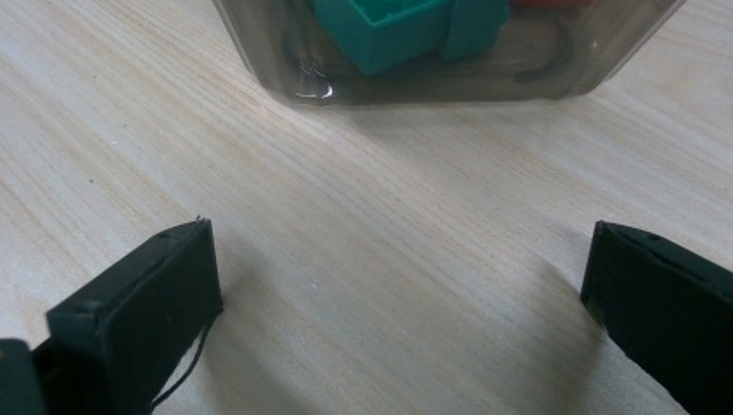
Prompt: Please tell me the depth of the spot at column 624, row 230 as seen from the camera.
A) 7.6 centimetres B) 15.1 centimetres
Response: A

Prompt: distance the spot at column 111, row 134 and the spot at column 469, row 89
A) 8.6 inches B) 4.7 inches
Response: B

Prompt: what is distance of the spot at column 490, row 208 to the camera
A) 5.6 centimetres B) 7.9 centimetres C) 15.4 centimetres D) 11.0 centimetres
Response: D

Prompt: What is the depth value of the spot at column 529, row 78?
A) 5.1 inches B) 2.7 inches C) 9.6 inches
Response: A

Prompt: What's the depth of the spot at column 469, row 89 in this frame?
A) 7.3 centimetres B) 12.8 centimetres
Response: B

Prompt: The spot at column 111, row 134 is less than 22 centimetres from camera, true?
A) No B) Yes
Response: B

